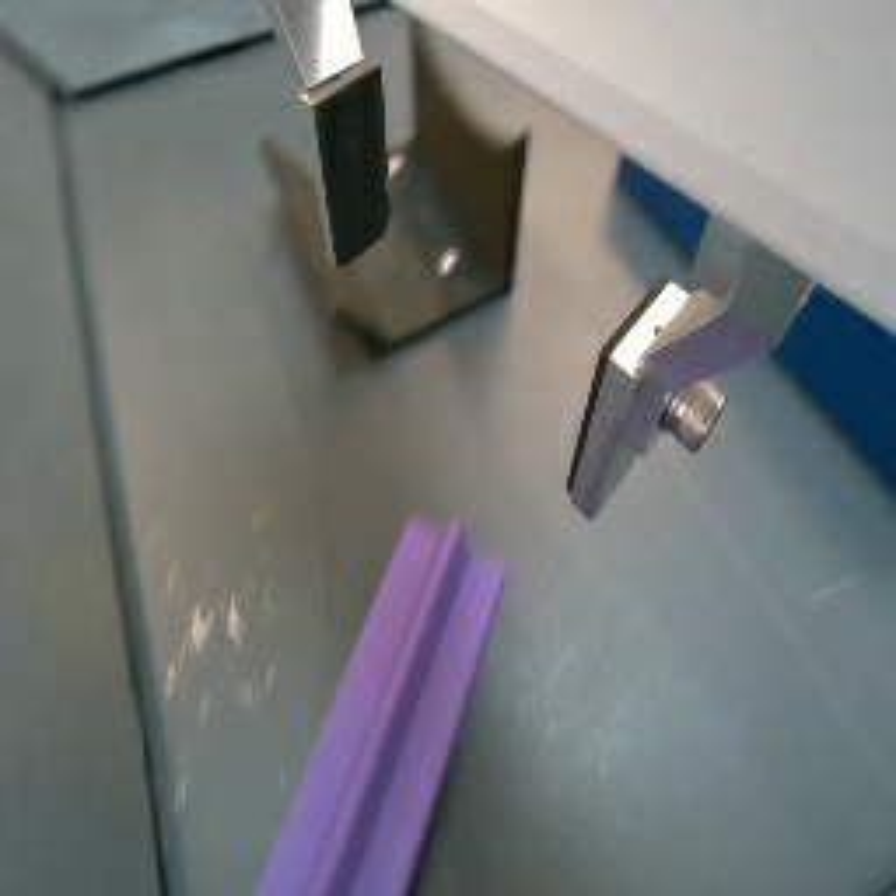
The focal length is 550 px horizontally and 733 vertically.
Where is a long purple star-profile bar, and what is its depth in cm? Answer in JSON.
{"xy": [358, 813], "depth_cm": 16.7}
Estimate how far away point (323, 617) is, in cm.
23.4
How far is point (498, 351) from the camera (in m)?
0.30
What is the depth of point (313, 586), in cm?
24.0
